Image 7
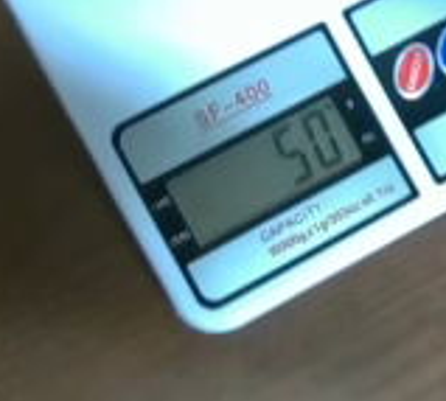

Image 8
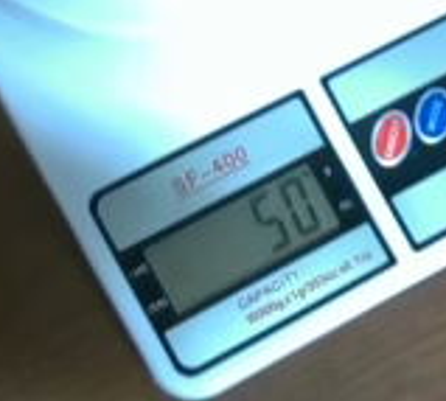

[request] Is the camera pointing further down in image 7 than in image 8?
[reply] Yes.
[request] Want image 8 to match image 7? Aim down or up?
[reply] Down.
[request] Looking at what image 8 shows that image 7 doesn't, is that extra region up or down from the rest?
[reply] Up.
